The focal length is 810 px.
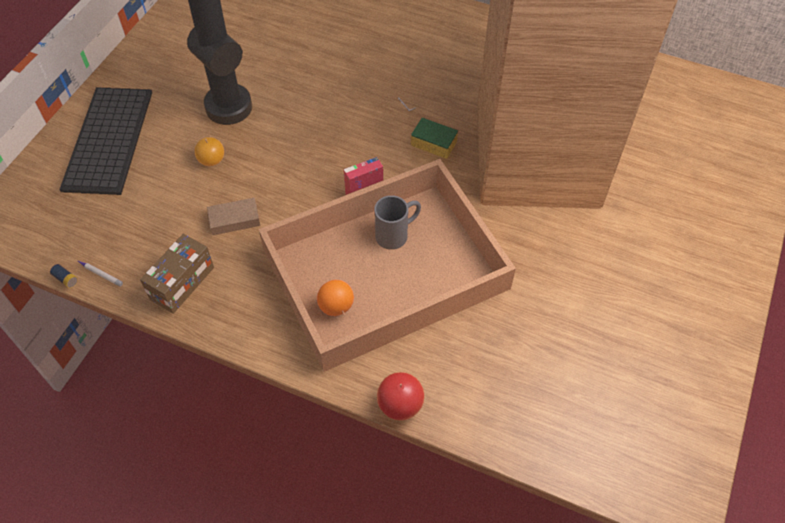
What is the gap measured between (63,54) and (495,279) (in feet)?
3.56

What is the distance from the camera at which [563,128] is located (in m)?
1.49

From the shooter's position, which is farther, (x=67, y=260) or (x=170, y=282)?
(x=67, y=260)

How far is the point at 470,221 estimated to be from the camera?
160.6cm

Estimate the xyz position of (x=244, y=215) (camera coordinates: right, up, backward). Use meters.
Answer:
(-0.302, 0.094, -1.642)

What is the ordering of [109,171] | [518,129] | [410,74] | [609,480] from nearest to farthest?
[609,480], [518,129], [109,171], [410,74]

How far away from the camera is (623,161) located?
5.761 feet

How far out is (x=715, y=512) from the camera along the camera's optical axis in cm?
134.1

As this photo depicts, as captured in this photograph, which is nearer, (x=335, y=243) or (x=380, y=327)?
(x=380, y=327)

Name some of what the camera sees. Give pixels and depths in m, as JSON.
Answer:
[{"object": "battery", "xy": [64, 275], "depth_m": 1.564}, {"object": "pen", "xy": [101, 274], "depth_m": 1.585}]

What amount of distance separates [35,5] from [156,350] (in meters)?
1.65

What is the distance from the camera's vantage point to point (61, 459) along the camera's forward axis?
7.003 feet

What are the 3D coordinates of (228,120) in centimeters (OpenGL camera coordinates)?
(-36.5, 31.4, -179.7)

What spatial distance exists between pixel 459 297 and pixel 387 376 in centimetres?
20.7

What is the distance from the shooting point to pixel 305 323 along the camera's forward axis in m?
1.45

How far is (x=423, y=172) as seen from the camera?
5.417ft

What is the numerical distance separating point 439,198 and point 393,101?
0.982ft

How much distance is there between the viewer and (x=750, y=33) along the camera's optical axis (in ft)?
5.93
